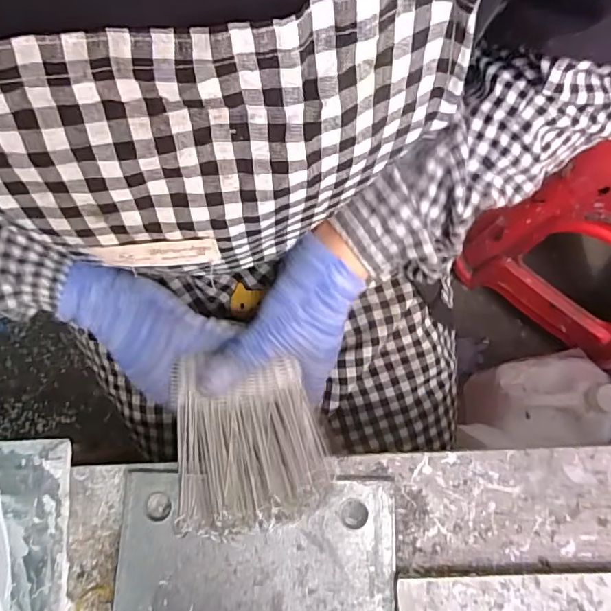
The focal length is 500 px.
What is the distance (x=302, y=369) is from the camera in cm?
35.1

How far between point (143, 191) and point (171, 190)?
1.2 cm

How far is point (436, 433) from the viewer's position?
1.668 ft

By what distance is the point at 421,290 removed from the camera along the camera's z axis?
1.512 ft

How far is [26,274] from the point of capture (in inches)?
12.84

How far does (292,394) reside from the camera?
13.64 inches

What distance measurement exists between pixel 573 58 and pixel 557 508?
29.3cm

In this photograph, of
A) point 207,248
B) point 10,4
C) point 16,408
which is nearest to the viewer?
point 10,4

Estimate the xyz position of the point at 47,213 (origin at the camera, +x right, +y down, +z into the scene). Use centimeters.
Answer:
(-11.5, -4.1, 22.3)

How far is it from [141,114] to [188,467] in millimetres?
220

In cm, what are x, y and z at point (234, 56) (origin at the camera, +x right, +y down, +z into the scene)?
(-2.5, -8.8, 17.7)

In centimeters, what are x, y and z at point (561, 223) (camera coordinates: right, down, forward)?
(41.0, -13.2, 80.5)

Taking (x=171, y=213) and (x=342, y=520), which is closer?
(x=171, y=213)

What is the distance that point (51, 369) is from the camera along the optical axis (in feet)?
3.66

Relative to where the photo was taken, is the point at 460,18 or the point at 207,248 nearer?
the point at 460,18

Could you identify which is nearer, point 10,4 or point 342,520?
point 10,4

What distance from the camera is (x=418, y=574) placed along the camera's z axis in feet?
1.14

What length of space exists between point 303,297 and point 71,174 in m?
0.16

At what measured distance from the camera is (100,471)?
0.37 metres

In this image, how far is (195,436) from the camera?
33.1 cm

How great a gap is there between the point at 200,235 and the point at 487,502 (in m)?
0.28

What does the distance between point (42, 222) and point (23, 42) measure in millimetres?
81

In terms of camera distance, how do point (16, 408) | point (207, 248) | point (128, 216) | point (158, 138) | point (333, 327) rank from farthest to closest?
point (16, 408)
point (333, 327)
point (207, 248)
point (128, 216)
point (158, 138)
